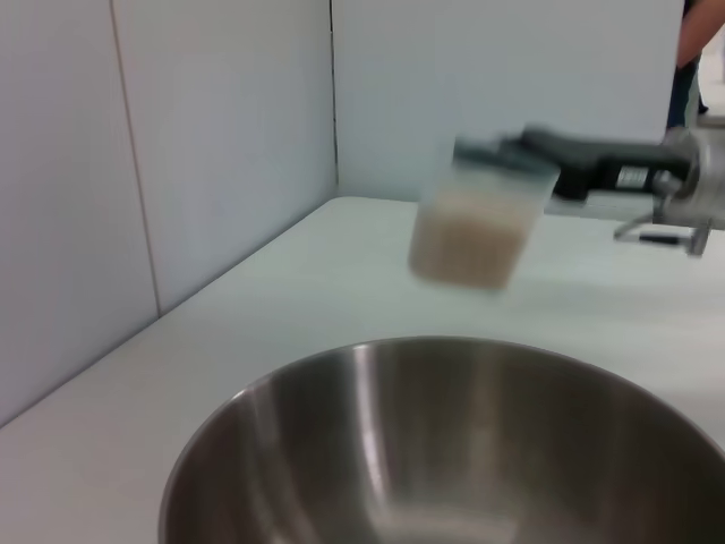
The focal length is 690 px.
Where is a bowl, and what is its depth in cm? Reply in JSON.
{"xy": [411, 441], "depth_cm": 35.2}
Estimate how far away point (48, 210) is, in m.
0.451
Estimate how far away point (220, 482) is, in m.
0.284
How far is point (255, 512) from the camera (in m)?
0.304
